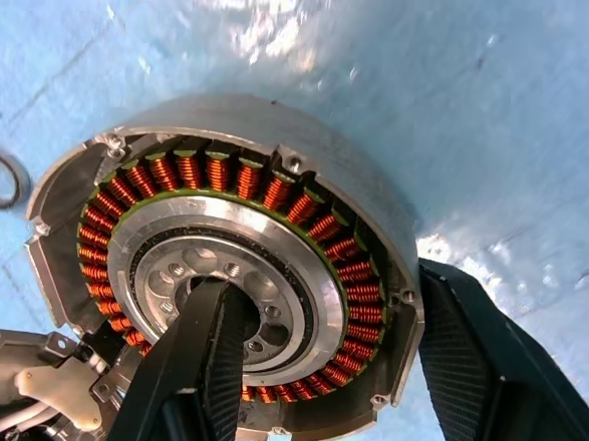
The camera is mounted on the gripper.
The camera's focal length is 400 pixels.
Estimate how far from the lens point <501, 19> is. Estimated at 8.7 cm.
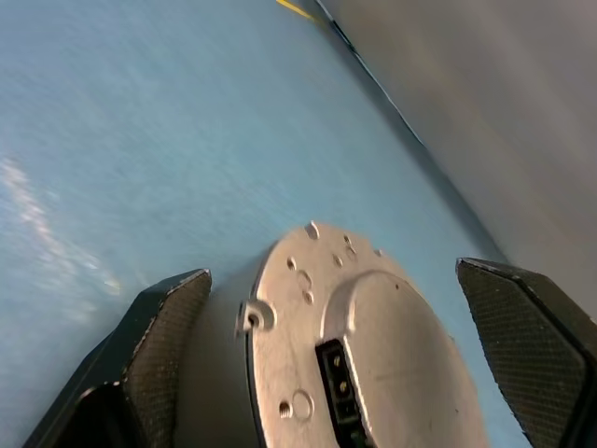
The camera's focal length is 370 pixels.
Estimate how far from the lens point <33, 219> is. Estimated at 9.5 cm.
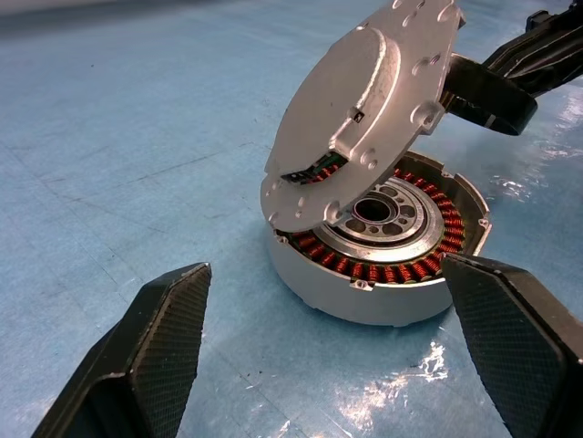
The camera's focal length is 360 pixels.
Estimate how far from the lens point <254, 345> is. Estimated at 13.2 cm.
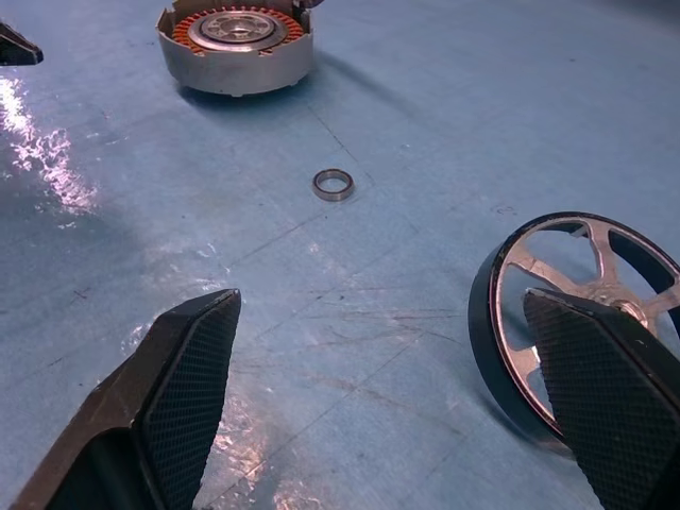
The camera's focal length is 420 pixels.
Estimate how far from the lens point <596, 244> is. Estimated at 15.5 cm.
